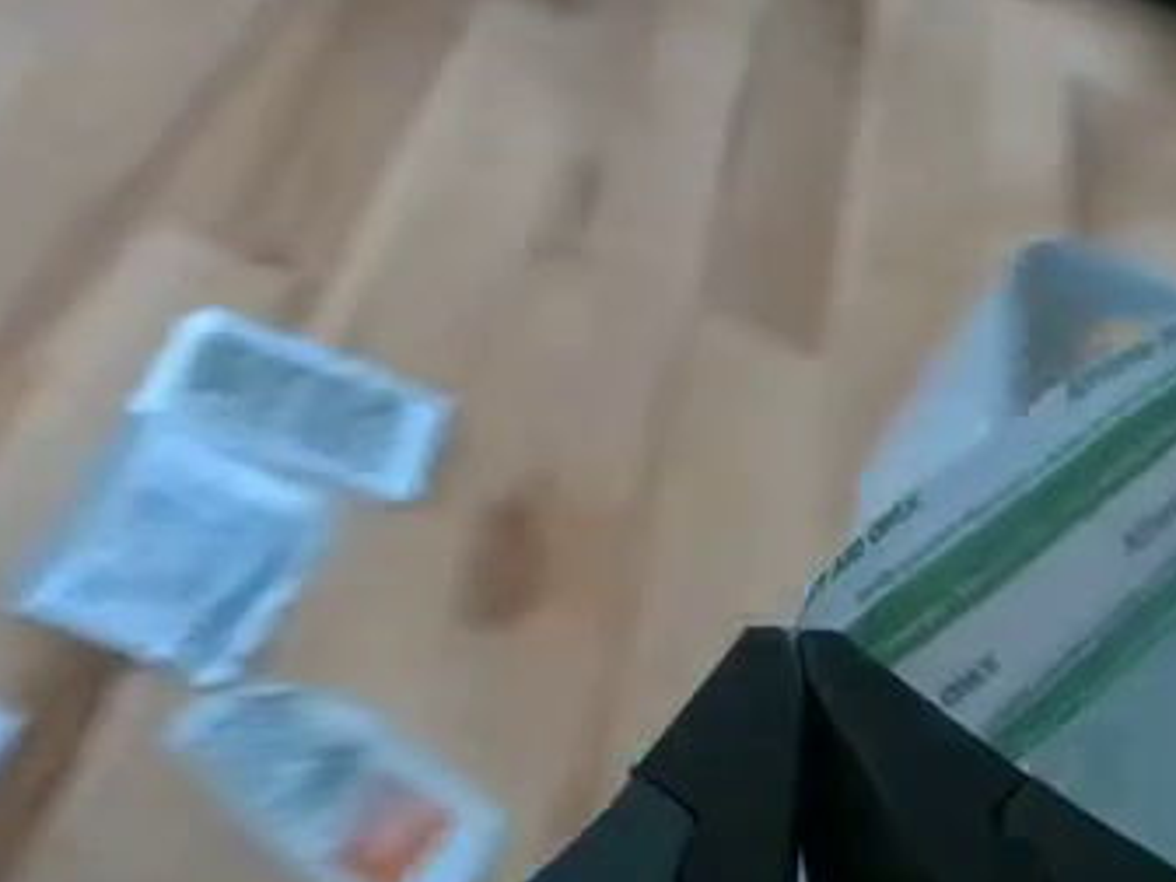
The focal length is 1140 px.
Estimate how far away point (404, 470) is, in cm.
26.6
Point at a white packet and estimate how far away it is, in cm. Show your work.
Pixel: (369, 817)
Edge pixels: (284, 854), (382, 723)
Apparent span = sqrt((382 - 284)^2 + (854 - 723)^2) = 164 px
Real span: about 3.1 cm
Depth = focal length * real span / apparent span = 1140 * 3.1 / 164 = 21.5 cm
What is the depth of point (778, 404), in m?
0.321
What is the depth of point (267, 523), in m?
0.247
